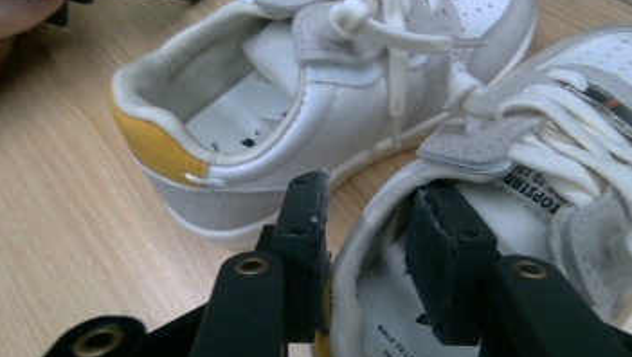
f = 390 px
Tell me if the spot at pixel (427, 173) is beyond 6 cm from the camera.
Answer: yes
How far is the spot at pixel (236, 269) from the spot at pixel (36, 13), in cm?
Answer: 18.3
distance camera the spot at pixel (350, 121)
Measure in cm.
Answer: 11.5
